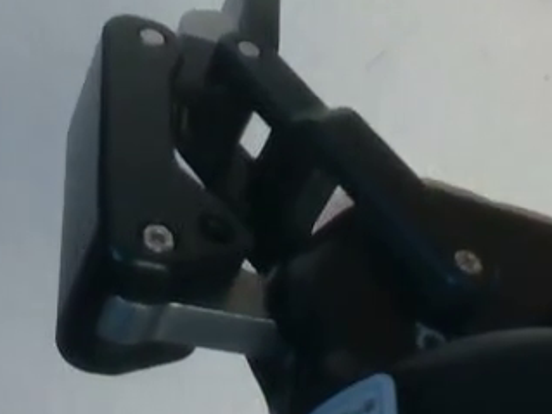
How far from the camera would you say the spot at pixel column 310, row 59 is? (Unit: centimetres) 48.7 cm
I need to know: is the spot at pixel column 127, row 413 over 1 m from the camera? no
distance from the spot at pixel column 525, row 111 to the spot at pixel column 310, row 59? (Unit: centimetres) 10.7 cm
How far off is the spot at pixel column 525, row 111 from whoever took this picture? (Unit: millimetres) 503 mm
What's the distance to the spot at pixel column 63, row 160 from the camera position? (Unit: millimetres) 528 mm
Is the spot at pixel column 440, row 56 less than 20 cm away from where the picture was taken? no
